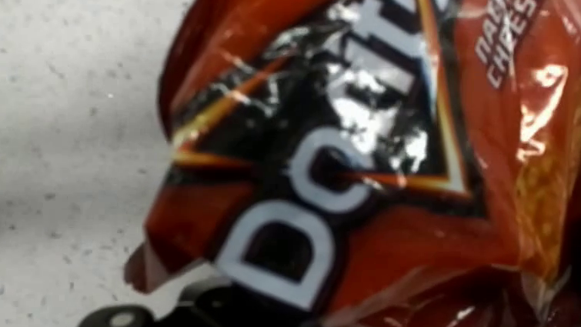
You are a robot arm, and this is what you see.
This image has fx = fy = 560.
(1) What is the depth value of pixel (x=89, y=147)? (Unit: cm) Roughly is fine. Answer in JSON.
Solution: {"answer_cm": 17}
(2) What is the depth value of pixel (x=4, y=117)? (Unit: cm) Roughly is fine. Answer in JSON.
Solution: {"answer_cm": 17}
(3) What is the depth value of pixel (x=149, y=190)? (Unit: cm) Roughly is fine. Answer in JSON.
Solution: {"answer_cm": 18}
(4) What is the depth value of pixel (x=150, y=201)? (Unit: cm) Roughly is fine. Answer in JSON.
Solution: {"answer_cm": 18}
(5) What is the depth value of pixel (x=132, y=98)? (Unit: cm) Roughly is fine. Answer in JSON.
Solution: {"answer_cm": 16}
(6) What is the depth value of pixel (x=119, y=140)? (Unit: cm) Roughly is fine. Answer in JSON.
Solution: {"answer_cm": 17}
